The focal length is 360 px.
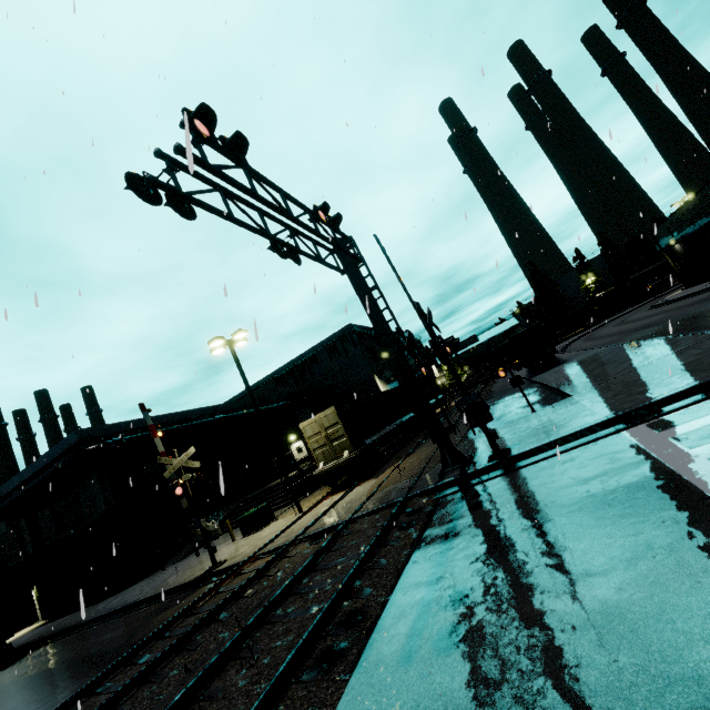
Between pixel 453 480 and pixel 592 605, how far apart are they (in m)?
6.51

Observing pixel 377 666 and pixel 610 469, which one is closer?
pixel 377 666

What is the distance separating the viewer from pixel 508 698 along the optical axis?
3240 mm

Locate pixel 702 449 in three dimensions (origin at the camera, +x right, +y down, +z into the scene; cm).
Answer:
(568, 155, 580)

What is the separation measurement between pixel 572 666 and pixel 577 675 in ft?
0.34

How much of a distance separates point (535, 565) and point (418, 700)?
7.70 feet

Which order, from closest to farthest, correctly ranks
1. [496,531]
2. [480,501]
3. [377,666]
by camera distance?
[377,666] < [496,531] < [480,501]

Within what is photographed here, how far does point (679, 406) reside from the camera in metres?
7.90

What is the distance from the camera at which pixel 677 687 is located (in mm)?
2676

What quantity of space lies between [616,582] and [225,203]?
925 cm

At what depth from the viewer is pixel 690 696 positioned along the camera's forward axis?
8.46 feet

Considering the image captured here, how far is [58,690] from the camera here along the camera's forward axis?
9812 mm

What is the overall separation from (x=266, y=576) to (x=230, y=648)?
4.05m

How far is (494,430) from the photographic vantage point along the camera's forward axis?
10.1 meters

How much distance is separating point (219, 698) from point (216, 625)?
11.7 ft

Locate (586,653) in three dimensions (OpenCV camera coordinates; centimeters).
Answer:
(215, 278, 330)

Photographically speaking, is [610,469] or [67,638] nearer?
[610,469]

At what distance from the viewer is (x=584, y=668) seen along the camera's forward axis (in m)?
3.17

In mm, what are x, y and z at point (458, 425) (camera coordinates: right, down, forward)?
(6159, 4183, 21078)

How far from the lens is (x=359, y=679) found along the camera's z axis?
4426 millimetres

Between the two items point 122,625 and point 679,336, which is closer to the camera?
point 122,625

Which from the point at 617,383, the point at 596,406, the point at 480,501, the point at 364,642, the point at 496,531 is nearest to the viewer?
the point at 364,642

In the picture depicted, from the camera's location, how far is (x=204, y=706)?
5.34m
